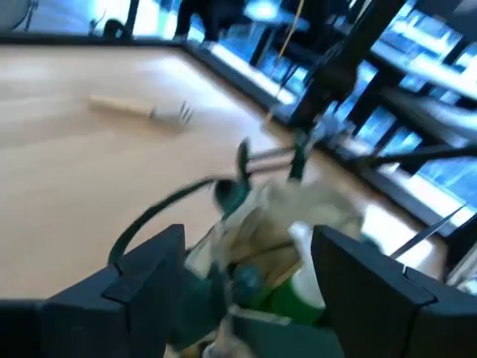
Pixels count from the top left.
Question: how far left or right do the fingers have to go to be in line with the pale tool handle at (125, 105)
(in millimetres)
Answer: 156 mm left

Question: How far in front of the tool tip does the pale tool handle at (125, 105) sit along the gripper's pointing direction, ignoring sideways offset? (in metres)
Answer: 0.417 m

